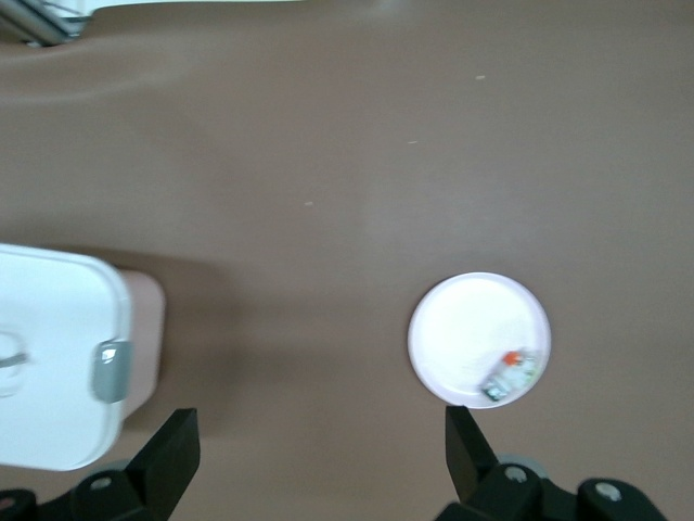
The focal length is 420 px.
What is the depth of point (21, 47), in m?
0.609
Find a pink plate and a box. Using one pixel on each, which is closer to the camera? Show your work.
Pink plate: pixel (472, 325), depth ≈ 57.6 cm
Box: pixel (54, 368), depth ≈ 45.4 cm
Comparison: 45.4 < 57.6
Answer: box
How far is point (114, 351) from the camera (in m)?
0.445
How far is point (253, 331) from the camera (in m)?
0.596
